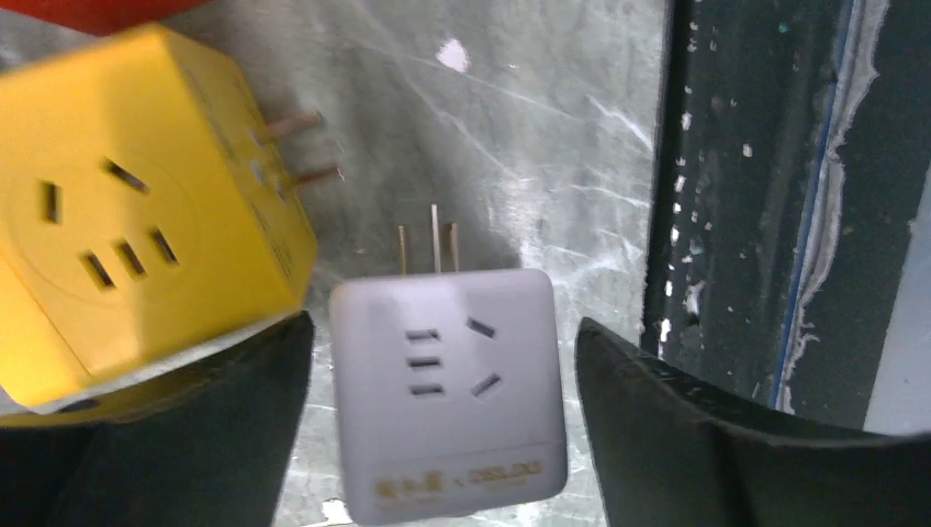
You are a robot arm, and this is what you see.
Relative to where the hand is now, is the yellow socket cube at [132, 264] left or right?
Left.
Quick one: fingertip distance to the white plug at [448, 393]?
1.4 inches.
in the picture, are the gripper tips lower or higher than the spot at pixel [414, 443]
Higher.
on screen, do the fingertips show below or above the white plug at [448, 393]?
Above.
